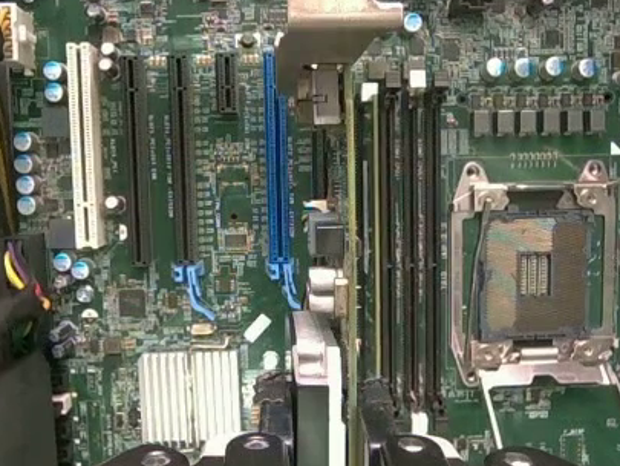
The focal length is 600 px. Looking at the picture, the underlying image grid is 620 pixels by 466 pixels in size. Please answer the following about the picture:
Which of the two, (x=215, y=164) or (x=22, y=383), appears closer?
(x=22, y=383)

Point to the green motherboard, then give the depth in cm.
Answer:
(213, 195), 26.5 cm

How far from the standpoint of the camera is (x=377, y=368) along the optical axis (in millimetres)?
274

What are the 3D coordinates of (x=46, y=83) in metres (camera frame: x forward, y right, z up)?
(0.251, -0.113, 0.064)

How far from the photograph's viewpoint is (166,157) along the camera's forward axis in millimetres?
261

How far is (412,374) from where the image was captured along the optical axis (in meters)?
0.277

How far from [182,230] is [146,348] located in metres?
0.056

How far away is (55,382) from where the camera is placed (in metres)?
0.264

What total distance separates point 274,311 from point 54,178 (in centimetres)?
11.3

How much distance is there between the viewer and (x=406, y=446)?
113 millimetres

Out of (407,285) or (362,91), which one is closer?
(362,91)

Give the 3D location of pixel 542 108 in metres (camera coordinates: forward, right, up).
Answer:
(0.270, 0.103, 0.056)

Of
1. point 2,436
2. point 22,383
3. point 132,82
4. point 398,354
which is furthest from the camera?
point 398,354

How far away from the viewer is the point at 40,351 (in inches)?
9.62

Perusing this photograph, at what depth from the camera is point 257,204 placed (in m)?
0.266

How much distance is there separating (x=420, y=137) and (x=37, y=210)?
171mm

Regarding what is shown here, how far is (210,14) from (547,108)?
0.506 ft

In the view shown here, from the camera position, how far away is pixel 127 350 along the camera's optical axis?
0.268 meters
